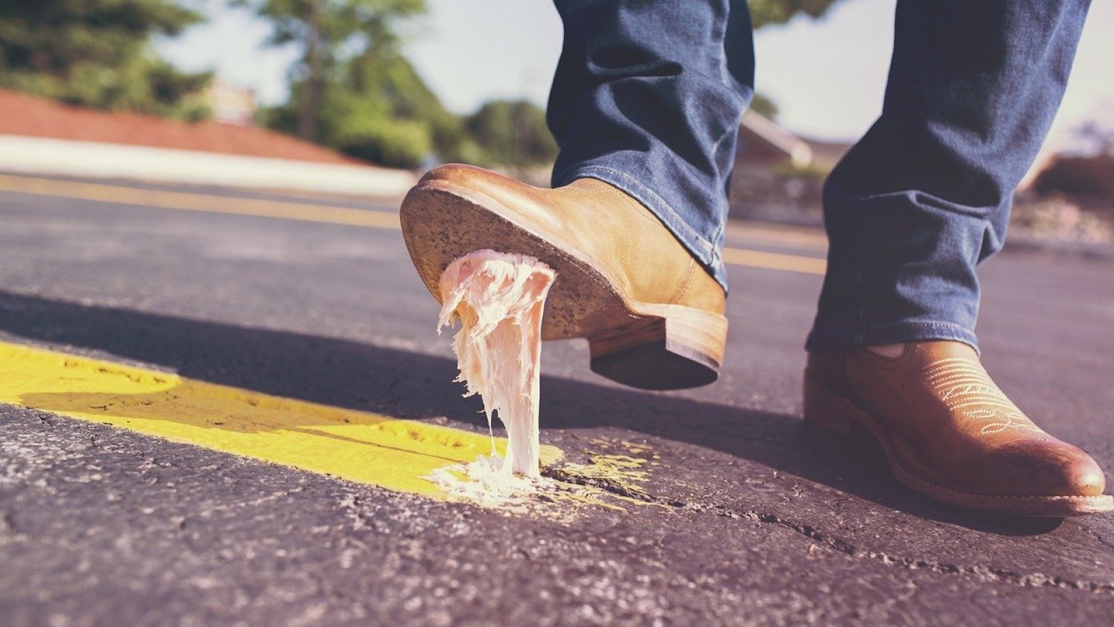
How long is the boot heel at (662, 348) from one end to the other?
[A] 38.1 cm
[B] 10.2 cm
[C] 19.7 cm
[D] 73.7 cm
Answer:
B
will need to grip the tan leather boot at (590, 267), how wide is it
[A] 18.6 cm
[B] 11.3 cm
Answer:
B
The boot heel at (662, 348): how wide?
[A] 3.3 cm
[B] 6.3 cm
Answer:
B
